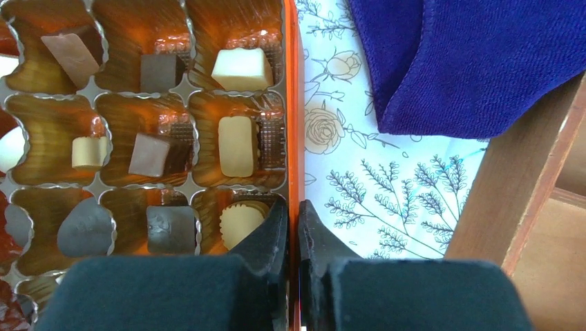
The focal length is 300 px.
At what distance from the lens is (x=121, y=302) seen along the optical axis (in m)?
0.031

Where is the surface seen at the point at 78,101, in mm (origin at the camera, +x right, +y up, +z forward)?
(-115, 36, 156)

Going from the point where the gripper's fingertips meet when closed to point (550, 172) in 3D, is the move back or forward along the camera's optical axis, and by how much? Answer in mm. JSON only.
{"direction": "back", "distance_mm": 31}

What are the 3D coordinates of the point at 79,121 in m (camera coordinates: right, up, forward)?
(-0.123, 0.027, 0.169)

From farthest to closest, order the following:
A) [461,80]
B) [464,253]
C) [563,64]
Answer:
1. [464,253]
2. [461,80]
3. [563,64]

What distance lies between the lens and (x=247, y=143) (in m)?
0.150

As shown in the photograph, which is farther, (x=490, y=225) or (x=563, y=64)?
(x=490, y=225)

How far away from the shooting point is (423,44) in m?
0.151

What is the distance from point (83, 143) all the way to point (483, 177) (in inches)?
8.46

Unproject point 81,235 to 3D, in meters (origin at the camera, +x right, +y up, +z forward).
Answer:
(-0.108, -0.034, 0.149)

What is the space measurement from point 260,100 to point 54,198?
0.400 feet

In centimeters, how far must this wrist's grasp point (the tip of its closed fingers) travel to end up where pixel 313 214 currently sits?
3.3

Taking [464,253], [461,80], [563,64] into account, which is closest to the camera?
[563,64]

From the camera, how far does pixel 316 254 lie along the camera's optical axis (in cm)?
7.9

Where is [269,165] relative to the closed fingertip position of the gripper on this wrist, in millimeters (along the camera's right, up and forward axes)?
(-14, 20, 12)

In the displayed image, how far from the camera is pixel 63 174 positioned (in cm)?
16.1

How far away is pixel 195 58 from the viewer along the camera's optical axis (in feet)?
0.456

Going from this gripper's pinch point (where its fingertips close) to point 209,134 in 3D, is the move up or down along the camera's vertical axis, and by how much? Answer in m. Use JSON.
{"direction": "up", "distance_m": 0.036}

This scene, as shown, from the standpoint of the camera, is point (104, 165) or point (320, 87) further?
point (320, 87)

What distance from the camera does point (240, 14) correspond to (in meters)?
0.144

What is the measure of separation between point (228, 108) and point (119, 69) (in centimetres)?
5.9

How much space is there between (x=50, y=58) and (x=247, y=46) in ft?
0.344

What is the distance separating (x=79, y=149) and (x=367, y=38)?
16.4 cm

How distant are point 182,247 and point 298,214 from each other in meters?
0.069

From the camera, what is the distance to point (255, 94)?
143mm

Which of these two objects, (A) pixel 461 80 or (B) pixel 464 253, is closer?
(A) pixel 461 80

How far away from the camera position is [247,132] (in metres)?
0.150
